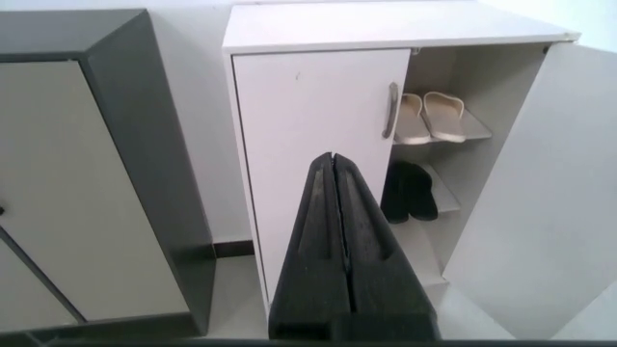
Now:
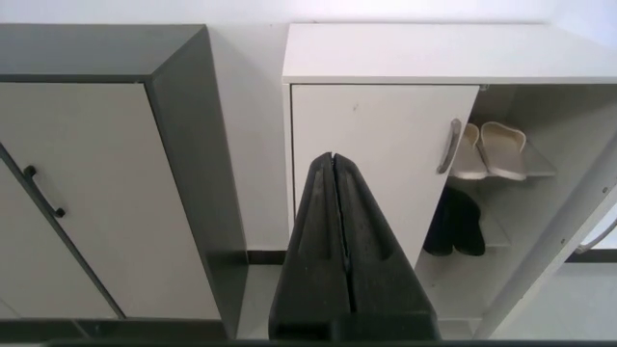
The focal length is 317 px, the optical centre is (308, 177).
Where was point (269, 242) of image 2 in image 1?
[234, 232]
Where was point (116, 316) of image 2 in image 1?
[75, 321]
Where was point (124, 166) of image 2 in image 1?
[67, 153]
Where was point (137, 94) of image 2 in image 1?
[72, 74]
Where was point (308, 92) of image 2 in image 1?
[249, 62]
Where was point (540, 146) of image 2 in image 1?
[477, 112]
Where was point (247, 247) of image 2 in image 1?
[213, 240]
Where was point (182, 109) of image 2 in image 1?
[126, 92]
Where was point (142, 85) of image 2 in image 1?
[76, 63]
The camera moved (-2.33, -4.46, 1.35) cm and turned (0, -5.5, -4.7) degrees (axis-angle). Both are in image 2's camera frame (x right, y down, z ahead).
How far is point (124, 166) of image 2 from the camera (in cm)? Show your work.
Same point in image 1: (67, 153)
Lens distortion: small
Without the rotation = (67, 153) rotated by (0, 5.5, 4.7) degrees = (114, 137)
Shift in y = 137 - 166 = -29 px
Pixels from centre = 137 - 177 = -40 px
Depth = (focal length * move down - pixels from centre * move ahead) / shift = (317 * (-4.46) - (-40) * 1.35) / (-29) = (-1413.82 - (-54)) / (-29) = -1359.82 / (-29) = 46.9 cm
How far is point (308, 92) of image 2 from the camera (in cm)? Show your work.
Same point in image 1: (249, 62)
Lens distortion: small
Without the rotation = (249, 62) rotated by (0, 5.5, 4.7) degrees = (289, 60)
Shift in y = 60 - 92 = -32 px
Pixels from centre = 60 - 177 = -117 px
Depth = (focal length * move down - pixels from centre * move ahead) / shift = (317 * (-4.46) - (-117) * 1.35) / (-32) = (-1413.82 - (-157.95)) / (-32) = -1255.87 / (-32) = 39.2 cm
